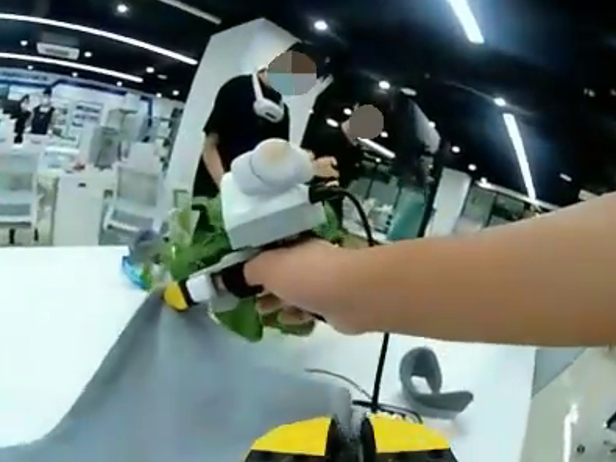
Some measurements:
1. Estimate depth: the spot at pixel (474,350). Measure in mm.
883 millimeters
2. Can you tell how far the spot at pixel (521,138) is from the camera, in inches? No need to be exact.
156 inches
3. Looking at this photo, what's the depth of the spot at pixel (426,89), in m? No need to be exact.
3.87 meters
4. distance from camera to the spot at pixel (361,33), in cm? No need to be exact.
318 centimeters
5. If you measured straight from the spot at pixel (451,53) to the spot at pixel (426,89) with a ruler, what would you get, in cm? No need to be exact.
87 centimeters
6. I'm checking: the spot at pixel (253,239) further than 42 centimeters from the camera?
Nope
